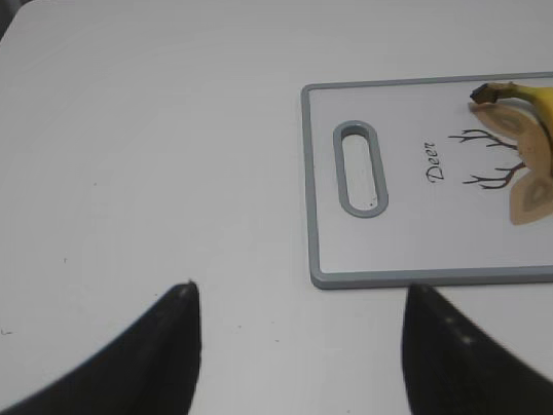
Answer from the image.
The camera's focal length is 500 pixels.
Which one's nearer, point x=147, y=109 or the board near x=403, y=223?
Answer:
the board near x=403, y=223
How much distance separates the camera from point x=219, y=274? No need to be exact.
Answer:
roughly 15 in
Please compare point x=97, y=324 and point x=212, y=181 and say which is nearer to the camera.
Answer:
point x=97, y=324
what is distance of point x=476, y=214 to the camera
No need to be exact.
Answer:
roughly 16 in
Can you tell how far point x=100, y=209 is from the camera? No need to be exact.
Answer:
roughly 17 in
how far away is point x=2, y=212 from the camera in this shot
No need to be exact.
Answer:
roughly 17 in
